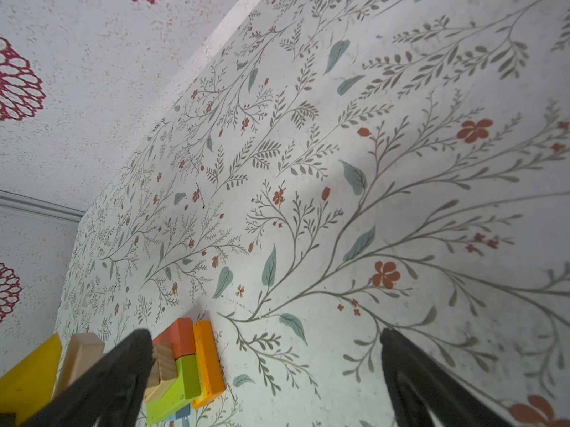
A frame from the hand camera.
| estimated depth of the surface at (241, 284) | 21.8 cm |
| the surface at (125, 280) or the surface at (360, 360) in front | the surface at (360, 360) |
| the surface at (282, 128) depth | 23.8 cm |
